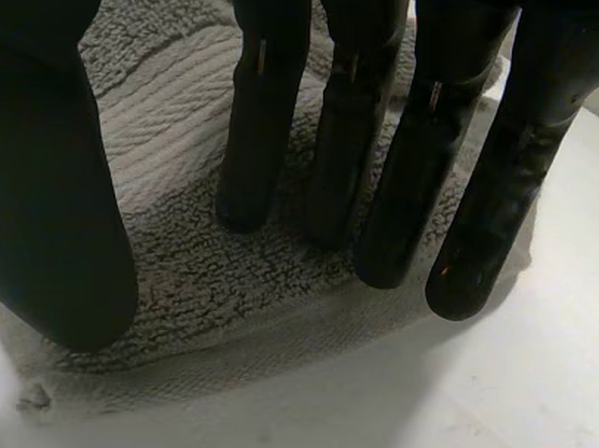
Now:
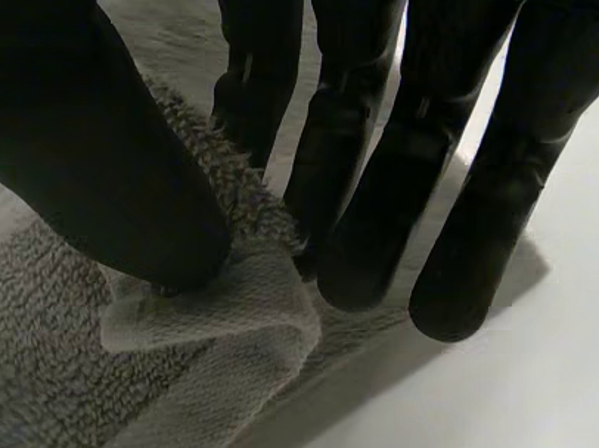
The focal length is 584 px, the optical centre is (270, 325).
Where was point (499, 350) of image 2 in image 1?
out of view
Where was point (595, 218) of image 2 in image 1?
out of view
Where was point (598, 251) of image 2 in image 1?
out of view
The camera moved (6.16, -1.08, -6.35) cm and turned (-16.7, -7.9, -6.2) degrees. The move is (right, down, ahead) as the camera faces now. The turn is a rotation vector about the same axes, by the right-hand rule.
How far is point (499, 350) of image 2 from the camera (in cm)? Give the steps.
Match in image 1: out of view, so can't triangulate
Depth: about 31.7 cm
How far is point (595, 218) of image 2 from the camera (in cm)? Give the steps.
Match in image 1: out of view, so can't triangulate
Depth: about 36.0 cm
